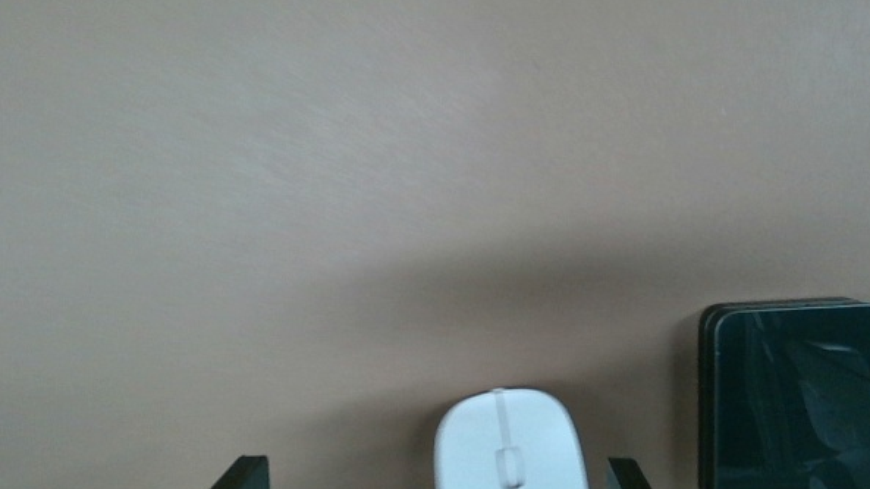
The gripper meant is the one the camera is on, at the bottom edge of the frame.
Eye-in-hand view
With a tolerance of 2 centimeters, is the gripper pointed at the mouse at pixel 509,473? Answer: No.
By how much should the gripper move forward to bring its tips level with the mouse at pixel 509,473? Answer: 6.0 centimeters.
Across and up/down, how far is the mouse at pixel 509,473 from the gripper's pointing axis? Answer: Right by 2.4 centimeters / down by 3.0 centimeters.
